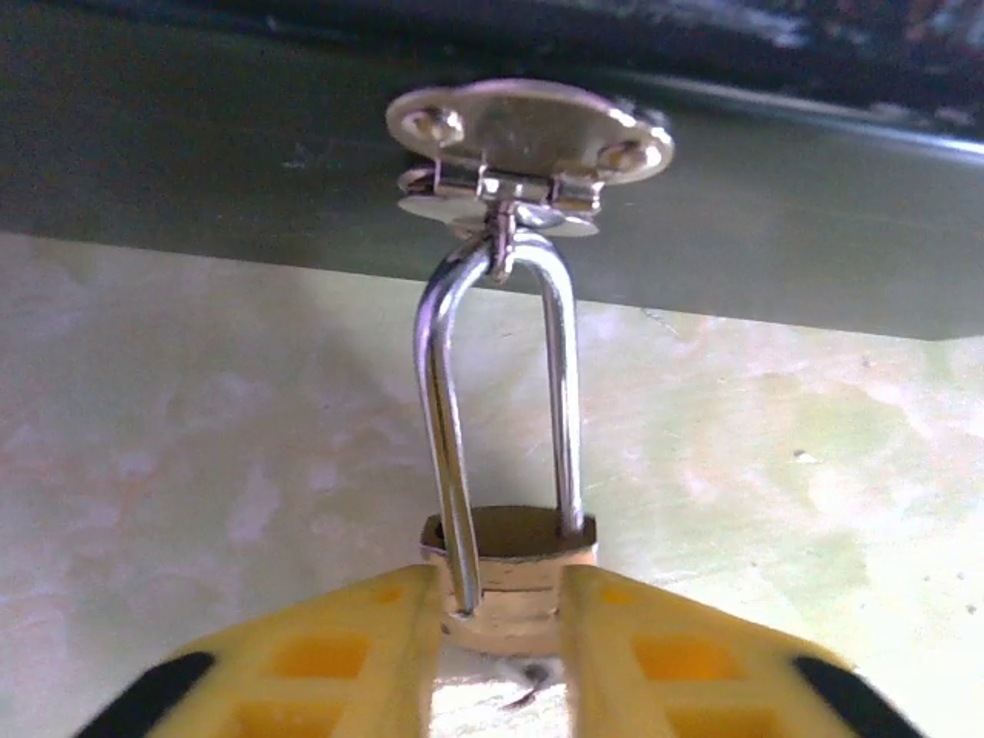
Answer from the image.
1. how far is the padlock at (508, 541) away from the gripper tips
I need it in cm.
0.3cm in a straight line.
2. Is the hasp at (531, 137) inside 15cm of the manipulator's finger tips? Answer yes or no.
yes
